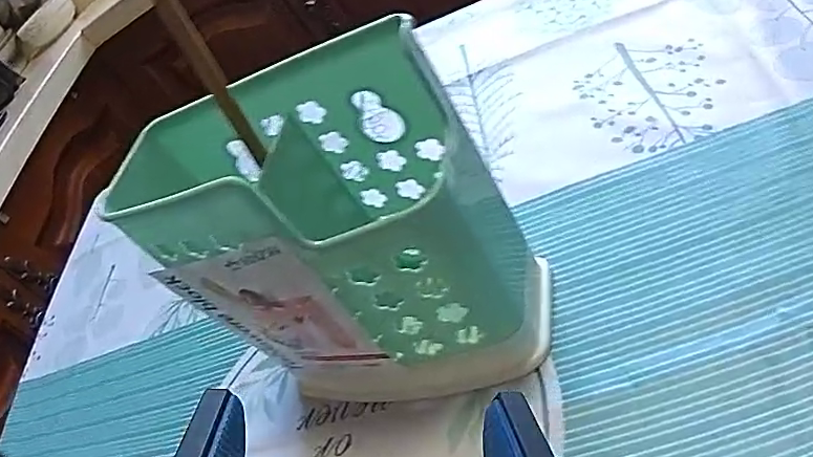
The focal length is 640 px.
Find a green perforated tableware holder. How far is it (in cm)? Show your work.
Location: (375, 188)
Opposite edges: (237, 83), (403, 397)
Apparent size = √((403 − 237)² + (397 − 83)²) = 355 px
Actual size ≈ 14.7 cm
Depth = focal length × actual size ÷ apparent size = 640 × 14.7 ÷ 355 = 26.5 cm
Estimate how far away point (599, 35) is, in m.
0.37
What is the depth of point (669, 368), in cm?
22.2
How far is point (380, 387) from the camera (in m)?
0.27
